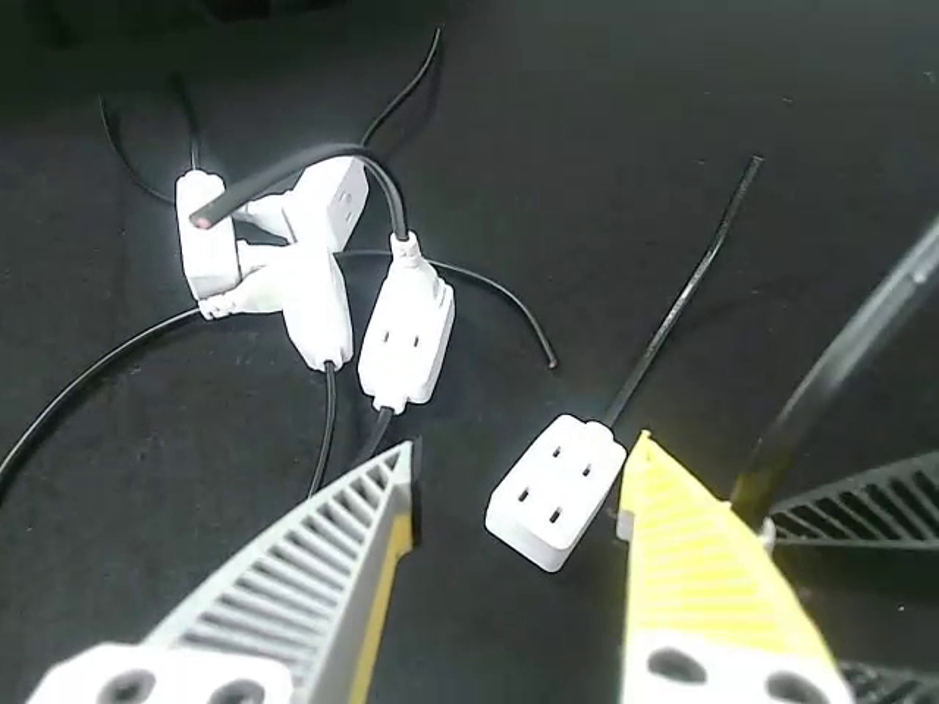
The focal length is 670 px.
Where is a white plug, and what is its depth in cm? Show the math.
Position in the image: (546, 502)
Edge pixels: (514, 548), (597, 423)
Apparent span = sqrt((597 - 514)^2 + (548 - 423)^2) = 150 px
Physical span: about 5.3 cm
Distance from the camera = focal length * physical span / apparent span = 670 * 5.3 / 150 = 23.7 cm
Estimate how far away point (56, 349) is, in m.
0.28
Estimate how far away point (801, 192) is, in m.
0.32
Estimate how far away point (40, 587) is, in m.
0.23
